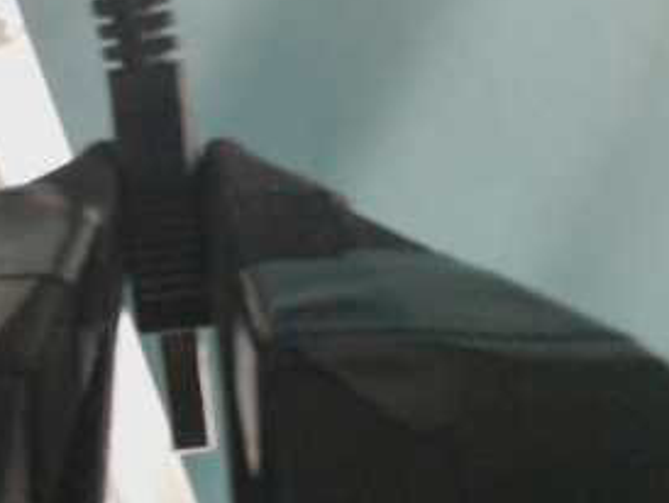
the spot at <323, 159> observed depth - 25.2 cm
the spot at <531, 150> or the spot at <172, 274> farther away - The spot at <531, 150>
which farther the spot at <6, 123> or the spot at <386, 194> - The spot at <386, 194>
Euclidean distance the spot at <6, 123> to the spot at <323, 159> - 7.9 cm
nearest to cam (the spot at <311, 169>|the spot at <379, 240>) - The spot at <379, 240>
